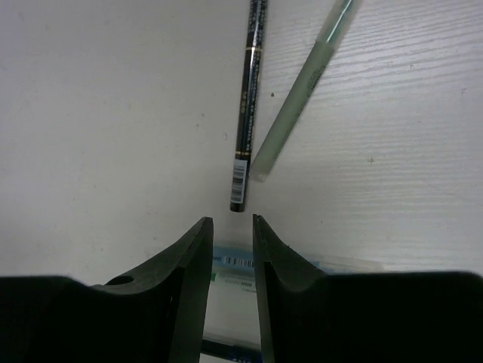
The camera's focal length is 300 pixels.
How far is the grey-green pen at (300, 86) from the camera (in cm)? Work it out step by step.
True size ≈ 1.1 cm
Edge pixels: (294, 83), (312, 92)
Size in the image = sqrt((312 - 294)^2 + (92 - 83)^2) = 20 px
Distance = focal length * true size / size in the image = 300 * 1.1 / 20 = 16.5 cm
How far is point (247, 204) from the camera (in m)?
0.186
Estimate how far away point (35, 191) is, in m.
0.223
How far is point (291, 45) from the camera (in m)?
0.165
